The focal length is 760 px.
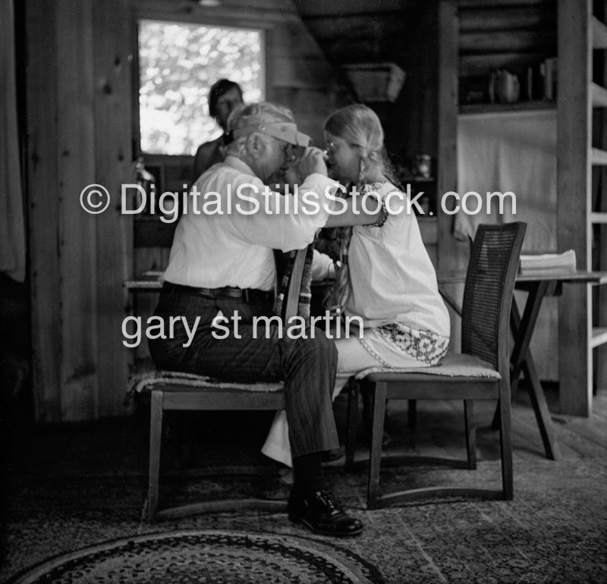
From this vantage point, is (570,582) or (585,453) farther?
(585,453)

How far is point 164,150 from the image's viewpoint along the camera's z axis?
5695 millimetres

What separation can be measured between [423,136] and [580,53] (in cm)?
125

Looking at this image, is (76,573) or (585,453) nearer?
(76,573)

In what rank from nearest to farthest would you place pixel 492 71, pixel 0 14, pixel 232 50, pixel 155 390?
1. pixel 155 390
2. pixel 0 14
3. pixel 492 71
4. pixel 232 50

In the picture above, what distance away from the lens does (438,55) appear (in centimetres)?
466

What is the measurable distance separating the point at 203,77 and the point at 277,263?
3613 mm

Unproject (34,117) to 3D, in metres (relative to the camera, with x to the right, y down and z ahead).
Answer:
(-1.33, -0.86, 3.74)

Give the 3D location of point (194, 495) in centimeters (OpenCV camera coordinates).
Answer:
(-38, 70, 261)

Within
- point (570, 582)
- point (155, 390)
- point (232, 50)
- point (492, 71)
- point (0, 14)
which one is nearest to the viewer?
point (570, 582)

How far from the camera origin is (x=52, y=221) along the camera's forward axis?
12.5 ft

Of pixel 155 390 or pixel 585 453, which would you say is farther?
pixel 585 453

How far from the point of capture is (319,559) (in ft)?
6.71

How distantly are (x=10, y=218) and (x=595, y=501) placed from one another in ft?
8.14

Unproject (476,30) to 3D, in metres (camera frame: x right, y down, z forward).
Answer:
(1.10, -1.66, 4.81)

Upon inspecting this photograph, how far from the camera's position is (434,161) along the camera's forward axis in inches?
185

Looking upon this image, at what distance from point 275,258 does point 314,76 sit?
3533mm

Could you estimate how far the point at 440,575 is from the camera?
1942 mm

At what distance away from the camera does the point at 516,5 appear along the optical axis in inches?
187

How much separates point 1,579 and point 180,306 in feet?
2.96

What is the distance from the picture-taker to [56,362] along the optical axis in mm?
3887

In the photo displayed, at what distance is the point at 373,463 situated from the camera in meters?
2.47

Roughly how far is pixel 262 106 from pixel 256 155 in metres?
0.16
